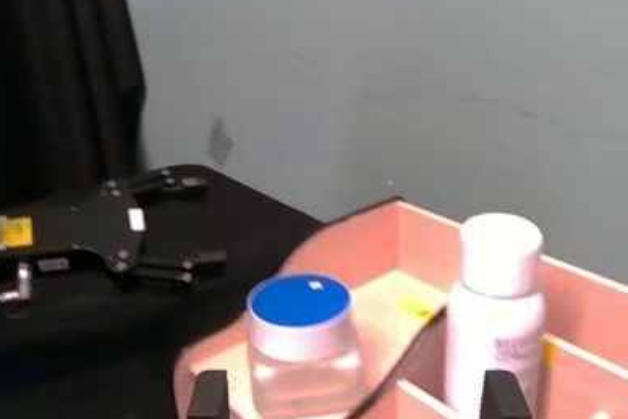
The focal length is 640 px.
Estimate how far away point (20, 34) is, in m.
0.969
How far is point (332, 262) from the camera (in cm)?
42.4
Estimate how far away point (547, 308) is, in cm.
37.2
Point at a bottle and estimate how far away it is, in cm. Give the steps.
Location: (497, 309)
Edge pixels: (447, 315), (544, 320)
Apparent span = √((544 - 447)² + (320 - 315)²) = 97 px
Actual span ≈ 4.2 cm
Distance from the camera = focal length × actual span / apparent span = 640 × 4.2 / 97 = 27.7 cm
